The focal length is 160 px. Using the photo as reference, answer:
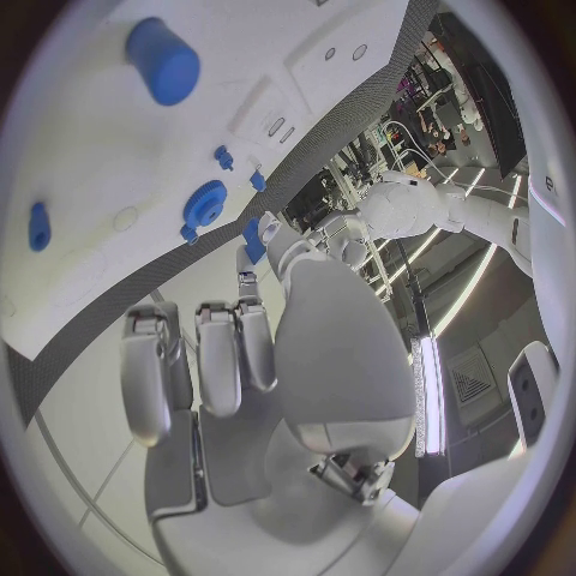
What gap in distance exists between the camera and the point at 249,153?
0.564ft

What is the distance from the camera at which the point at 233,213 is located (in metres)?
0.309

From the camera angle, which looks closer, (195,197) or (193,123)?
(193,123)

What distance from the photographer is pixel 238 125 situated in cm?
11.5

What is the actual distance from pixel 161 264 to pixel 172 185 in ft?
0.494

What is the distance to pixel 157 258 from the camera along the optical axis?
19.7 centimetres

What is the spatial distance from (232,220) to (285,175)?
6.04 inches

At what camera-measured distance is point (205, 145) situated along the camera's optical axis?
113 millimetres

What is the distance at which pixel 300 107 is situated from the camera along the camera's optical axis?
0.143m

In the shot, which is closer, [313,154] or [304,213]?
[313,154]

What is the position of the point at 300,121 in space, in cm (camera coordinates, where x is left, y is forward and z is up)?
(-2.4, 17.1, 17.8)

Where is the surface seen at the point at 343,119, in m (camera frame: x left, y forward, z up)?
(-0.135, 0.266, 0.297)

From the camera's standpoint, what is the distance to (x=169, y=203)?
0.133 m

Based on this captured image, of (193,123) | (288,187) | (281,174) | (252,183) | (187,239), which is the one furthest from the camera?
(288,187)

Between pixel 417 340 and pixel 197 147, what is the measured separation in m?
0.775

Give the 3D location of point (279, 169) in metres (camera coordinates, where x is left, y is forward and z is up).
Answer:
(0.007, 0.297, 0.195)

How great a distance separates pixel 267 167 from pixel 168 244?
0.184 m

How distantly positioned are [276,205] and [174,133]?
1.702ft

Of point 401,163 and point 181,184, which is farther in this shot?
point 401,163

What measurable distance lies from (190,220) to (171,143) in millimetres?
94

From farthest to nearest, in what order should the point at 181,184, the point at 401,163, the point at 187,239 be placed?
1. the point at 401,163
2. the point at 187,239
3. the point at 181,184

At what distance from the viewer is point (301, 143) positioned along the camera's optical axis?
0.255 metres

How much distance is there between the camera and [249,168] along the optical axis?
0.207 metres
